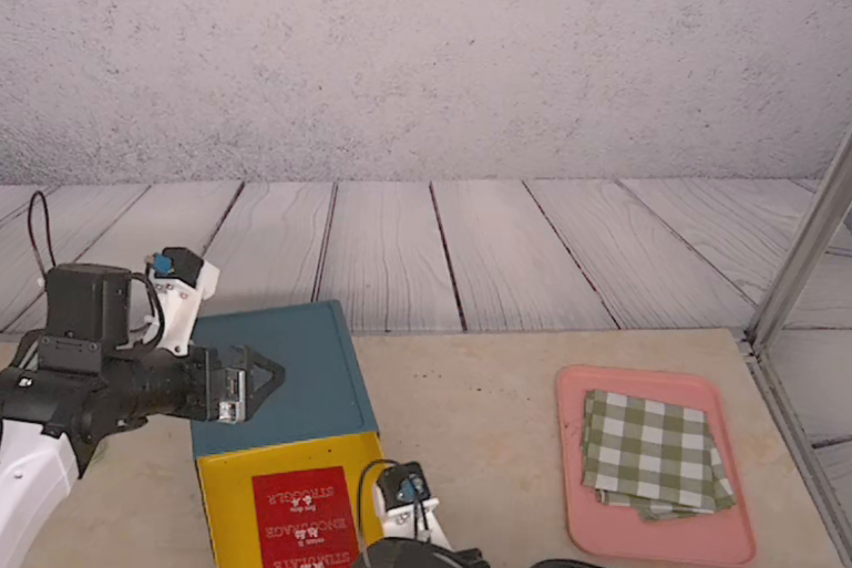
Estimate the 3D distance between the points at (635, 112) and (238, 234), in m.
0.52
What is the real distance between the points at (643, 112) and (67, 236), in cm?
75.7
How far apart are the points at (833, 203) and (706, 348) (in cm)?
25.8
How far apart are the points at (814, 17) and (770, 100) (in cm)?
9.9
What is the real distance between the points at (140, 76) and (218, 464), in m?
0.46
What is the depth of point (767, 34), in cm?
93.4
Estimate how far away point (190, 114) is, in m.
1.01
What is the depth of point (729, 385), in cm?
117.6
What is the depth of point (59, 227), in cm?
114.4
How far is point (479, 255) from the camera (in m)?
1.17
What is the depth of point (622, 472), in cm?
106.0
